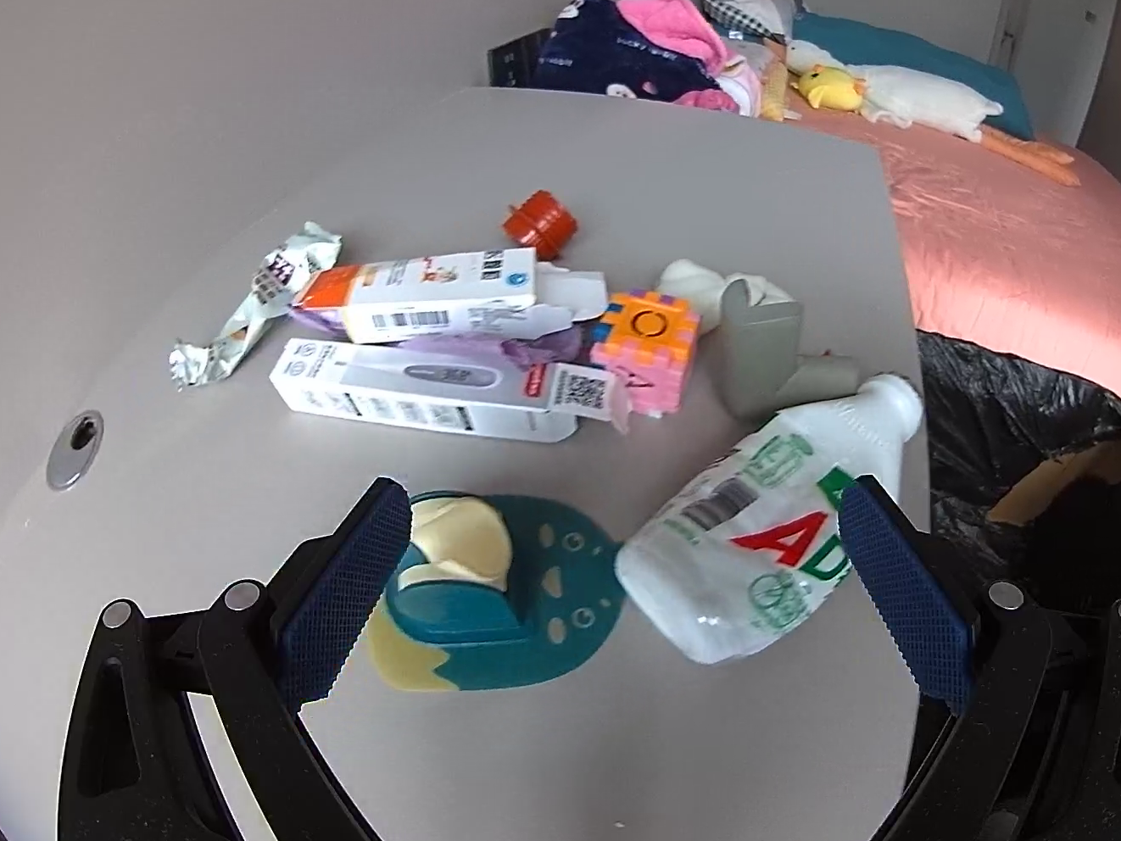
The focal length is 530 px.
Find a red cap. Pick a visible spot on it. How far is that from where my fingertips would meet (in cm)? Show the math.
Where the fingertips would meet: at (627, 486), depth ≈ 13.1 cm
Red cap: at (541, 223), depth ≈ 28.9 cm
Forward = object depth - fingertip depth = 28.9 - 13.1 = 15.8 cm
Right of the fingertips ≈ -4.9 cm
Down from the fingertips ≈ -10.7 cm
Distance = √(forward² + right² + down²) = √(15.8² + (-4.9)² + (-10.7)²) = 19.7 cm
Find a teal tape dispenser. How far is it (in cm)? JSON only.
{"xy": [465, 590], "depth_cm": 13.8}
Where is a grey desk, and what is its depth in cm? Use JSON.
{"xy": [541, 743], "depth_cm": 13.5}
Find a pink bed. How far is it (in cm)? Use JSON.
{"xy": [1050, 268], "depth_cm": 87.5}
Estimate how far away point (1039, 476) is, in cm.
42.8
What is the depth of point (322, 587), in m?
0.068
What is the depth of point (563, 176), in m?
0.399
